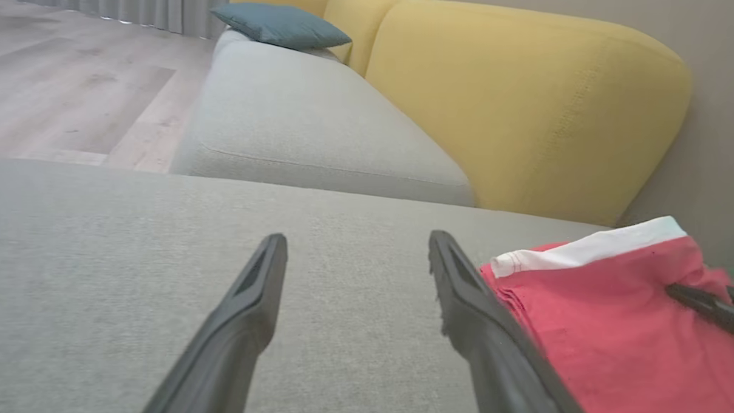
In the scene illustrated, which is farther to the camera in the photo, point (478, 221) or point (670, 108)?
point (670, 108)

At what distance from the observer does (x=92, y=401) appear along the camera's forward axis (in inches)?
6.45

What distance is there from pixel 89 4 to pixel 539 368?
398.0 centimetres

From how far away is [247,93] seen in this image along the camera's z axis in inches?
29.20

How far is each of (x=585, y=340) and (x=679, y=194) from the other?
2.204 ft

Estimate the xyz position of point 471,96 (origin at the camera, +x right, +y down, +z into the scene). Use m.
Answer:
(0.241, -0.255, 0.847)

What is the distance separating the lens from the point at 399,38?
128.9cm

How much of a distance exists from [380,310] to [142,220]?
20.8 centimetres

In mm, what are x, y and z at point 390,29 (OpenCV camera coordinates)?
(90, -678, 1387)

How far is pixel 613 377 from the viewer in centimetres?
22.6

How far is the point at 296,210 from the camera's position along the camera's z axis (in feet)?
1.21

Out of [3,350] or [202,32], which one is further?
[202,32]

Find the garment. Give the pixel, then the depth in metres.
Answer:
[622,336], 0.240 metres

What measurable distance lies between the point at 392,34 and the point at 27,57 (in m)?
1.72

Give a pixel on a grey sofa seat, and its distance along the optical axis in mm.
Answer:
(310, 123), 674 mm

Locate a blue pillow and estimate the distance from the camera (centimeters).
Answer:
[277,24], 149.0 centimeters

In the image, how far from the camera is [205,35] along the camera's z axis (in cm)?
319.8

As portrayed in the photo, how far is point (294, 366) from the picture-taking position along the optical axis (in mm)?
210

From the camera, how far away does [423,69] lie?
3.583 feet

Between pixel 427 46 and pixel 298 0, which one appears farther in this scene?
pixel 298 0
